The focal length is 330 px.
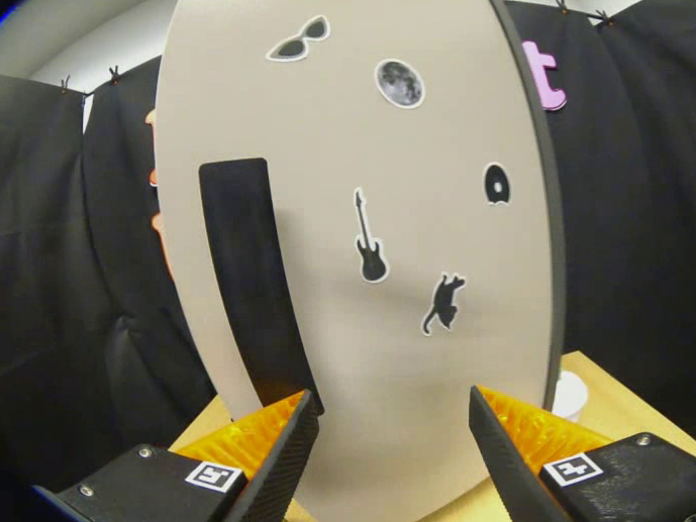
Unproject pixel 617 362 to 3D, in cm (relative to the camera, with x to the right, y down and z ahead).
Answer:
(85.0, 39.5, 72.1)

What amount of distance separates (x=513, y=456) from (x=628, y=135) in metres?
1.039

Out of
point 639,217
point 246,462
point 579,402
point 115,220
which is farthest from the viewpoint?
point 115,220

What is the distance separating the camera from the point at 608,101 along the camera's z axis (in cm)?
59.8

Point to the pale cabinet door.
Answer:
(385, 301)

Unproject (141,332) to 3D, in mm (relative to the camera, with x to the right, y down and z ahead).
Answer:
(-562, 222, 726)

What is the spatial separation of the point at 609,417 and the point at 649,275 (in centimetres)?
53.0

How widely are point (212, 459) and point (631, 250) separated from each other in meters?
1.037

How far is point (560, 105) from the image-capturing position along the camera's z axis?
2.106 ft

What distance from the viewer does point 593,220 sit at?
681 millimetres

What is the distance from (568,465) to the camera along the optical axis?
0.059 m

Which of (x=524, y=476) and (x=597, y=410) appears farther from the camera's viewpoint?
(x=597, y=410)

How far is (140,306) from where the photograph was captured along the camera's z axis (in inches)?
30.07

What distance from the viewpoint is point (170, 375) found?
731 mm

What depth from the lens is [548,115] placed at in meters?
0.660

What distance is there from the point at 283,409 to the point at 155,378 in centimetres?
78.1

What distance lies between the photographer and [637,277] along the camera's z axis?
66.7 cm

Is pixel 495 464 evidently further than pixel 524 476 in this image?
Yes

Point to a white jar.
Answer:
(568, 395)
